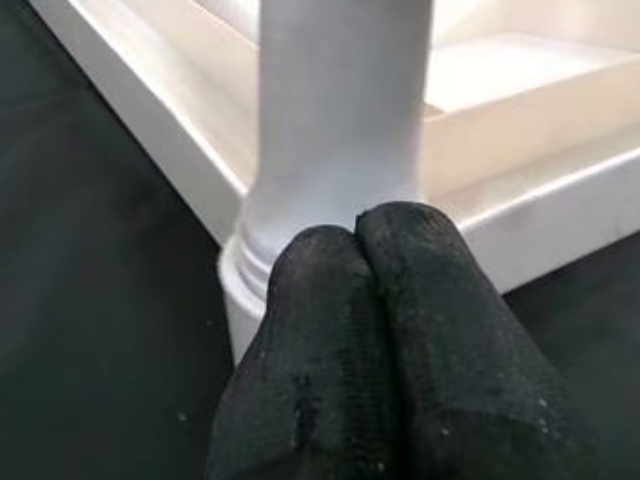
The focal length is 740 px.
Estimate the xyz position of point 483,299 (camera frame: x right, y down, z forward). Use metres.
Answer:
(0.016, 0.006, 0.074)

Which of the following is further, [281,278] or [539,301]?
[539,301]

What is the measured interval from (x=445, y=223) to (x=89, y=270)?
0.148m

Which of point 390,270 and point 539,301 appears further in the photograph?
point 539,301

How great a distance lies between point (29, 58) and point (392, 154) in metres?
0.269

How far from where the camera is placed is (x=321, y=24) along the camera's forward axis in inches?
4.51

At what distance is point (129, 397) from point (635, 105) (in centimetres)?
19.9

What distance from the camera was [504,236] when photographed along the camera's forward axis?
7.07 inches

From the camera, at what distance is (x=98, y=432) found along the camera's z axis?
0.170m

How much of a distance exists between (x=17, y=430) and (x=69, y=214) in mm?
87

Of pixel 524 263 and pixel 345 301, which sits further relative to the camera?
pixel 524 263

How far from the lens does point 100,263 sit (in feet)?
0.714

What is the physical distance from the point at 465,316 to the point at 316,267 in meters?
0.018

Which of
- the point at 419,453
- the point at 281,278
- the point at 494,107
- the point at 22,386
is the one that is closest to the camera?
the point at 419,453

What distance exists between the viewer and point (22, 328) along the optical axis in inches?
7.72

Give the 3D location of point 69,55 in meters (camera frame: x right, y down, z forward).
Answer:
(-0.120, -0.088, 0.341)

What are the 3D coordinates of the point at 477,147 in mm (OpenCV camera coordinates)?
(48, -28, 224)

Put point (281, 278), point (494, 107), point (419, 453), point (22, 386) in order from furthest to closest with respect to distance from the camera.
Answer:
1. point (494, 107)
2. point (22, 386)
3. point (281, 278)
4. point (419, 453)

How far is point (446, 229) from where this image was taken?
0.092 metres

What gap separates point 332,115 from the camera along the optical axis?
0.400 feet

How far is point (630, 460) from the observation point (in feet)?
0.549

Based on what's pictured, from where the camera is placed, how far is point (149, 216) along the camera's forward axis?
0.779ft

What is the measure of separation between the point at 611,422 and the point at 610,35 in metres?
0.228
